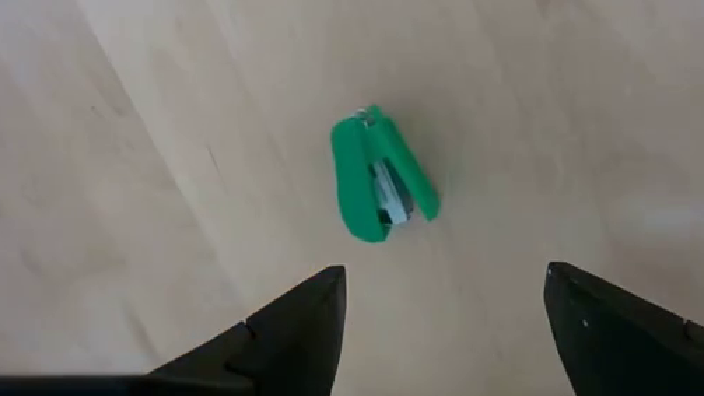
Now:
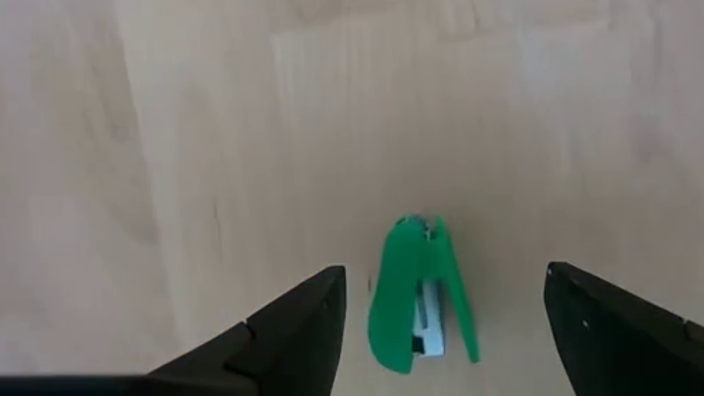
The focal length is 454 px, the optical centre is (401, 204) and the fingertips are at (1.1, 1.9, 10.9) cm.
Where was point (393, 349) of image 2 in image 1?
[365, 224]
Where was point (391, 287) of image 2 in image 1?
[348, 176]
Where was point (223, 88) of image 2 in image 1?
[179, 43]
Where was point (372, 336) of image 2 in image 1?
[345, 216]
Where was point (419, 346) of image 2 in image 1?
[386, 218]
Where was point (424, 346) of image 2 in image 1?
[390, 216]
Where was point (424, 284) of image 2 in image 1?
[375, 167]
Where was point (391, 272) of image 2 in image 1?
[344, 164]
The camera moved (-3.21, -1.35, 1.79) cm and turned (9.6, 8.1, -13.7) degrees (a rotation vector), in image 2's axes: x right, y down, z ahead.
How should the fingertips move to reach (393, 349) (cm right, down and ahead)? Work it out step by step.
In image 1: (365, 224)
Lens distortion: small
Without the rotation = (365, 224) rotated by (-9.6, -8.1, 13.7) degrees = (285, 285)
Parallax in x = 285 - 393 = -108 px
Pixels from centre = 285 - 401 = -116 px
Depth = (focal length · move right - pixels from centre · move ahead) / parallax = (454 · (-3.21) - (-116) · 1.79) / (-108) = (-1457.34 - (-207.64)) / (-108) = -1249.7 / (-108) = 11.6 cm
Right of the camera = (x - centre x) · depth / focal length = (393 - 401) · 11.6 / 454 = -0.2 cm
Down from the camera = (y - centre y) · depth / focal length = (349 - 204) · 11.6 / 454 = 3.7 cm
From the fingertips = (right, down, depth) - fingertips = (-0.2, 3.7, 11.6) - (1.1, 1.9, 10.9) = (-1.3, 1.8, 0.7) cm
If I closed now, would that point be between the fingertips? no
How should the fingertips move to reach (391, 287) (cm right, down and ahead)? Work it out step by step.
In image 1: (348, 176)
Lens distortion: small
Without the rotation = (348, 176) rotated by (-9.6, -8.1, 13.7) degrees = (281, 232)
Parallax in x = 281 - 391 = -110 px
Pixels from centre = 281 - 401 = -120 px
Depth = (focal length · move right - pixels from centre · move ahead) / parallax = (454 · (-3.21) - (-120) · 1.79) / (-110) = (-1457.34 - (-214.8)) / (-110) = -1242.54 / (-110) = 11.3 cm
Right of the camera = (x - centre x) · depth / focal length = (391 - 401) · 11.3 / 454 = -0.2 cm
Down from the camera = (y - centre y) · depth / focal length = (287 - 204) · 11.3 / 454 = 2.1 cm
From the fingertips = (right, down, depth) - fingertips = (-0.2, 2.1, 11.3) - (1.1, 1.9, 10.9) = (-1.3, 0.2, 0.4) cm
If I closed now, would that point be between the fingertips? yes
